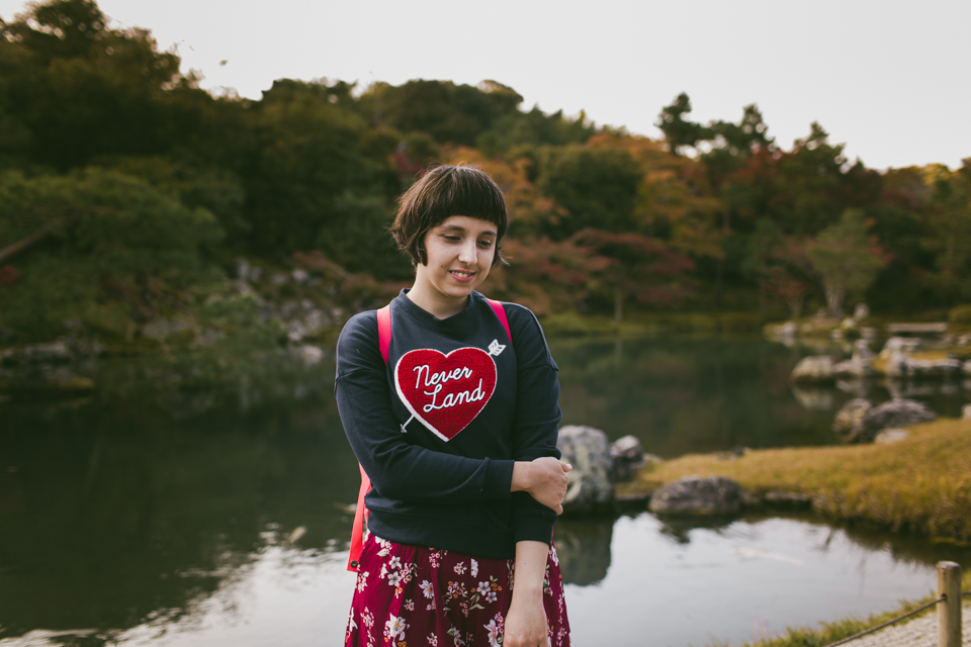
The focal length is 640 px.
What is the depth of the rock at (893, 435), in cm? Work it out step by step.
Opposite edges: (875, 436), (909, 434)
Physical size ≈ 31.4 cm
Size in pixels = √((909 - 875)² + (436 - 434)²) = 34 px
Depth = focal length · physical size / size in pixels = 640 · 31.4 / 34 = 591.1 cm
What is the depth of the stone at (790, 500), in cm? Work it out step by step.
Opposite edges: (762, 496), (811, 502)
Physical size ≈ 36.0 cm
Size in pixels = √((811 - 762)² + (502 - 496)²) = 49 px
Depth = focal length · physical size / size in pixels = 640 · 36.0 / 49 = 470.2 cm
